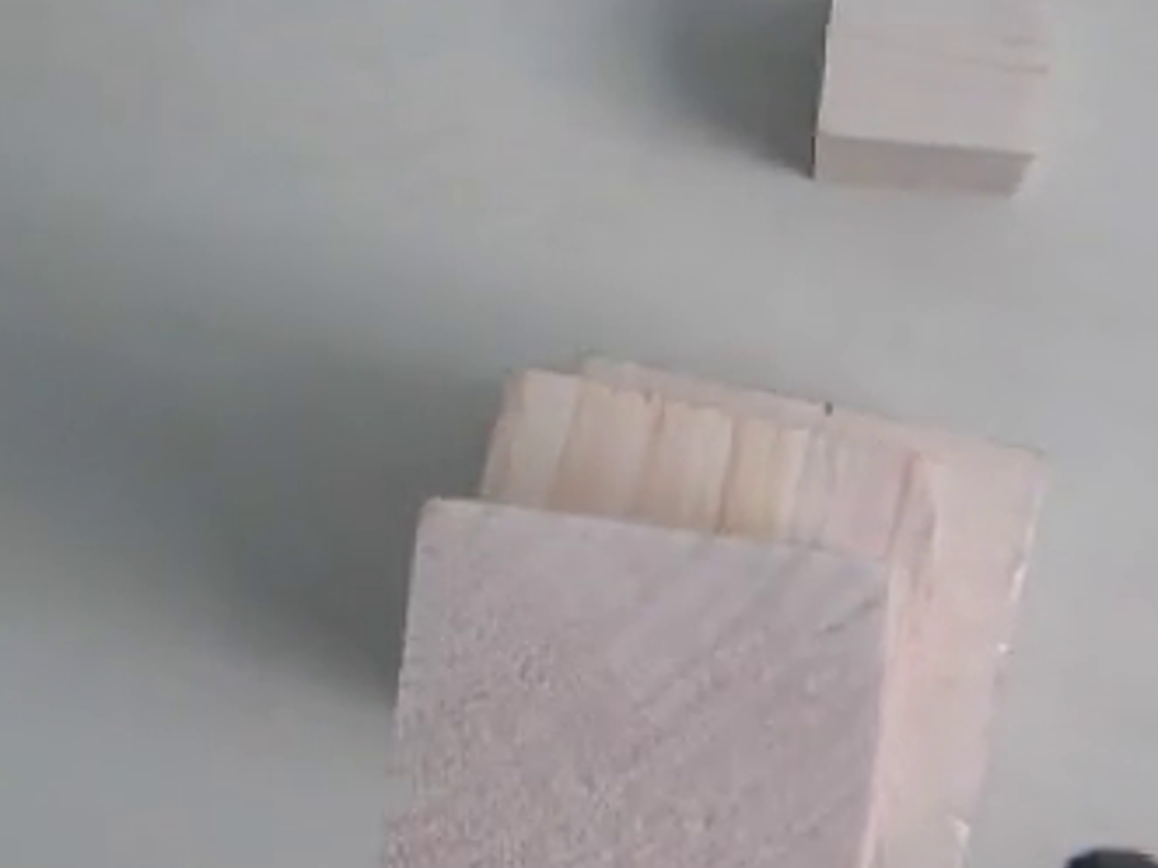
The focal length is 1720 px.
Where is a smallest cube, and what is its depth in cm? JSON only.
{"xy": [932, 92], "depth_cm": 32.0}
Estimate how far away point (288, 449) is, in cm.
37.6
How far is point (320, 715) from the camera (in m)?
0.375
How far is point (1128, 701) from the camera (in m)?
0.355
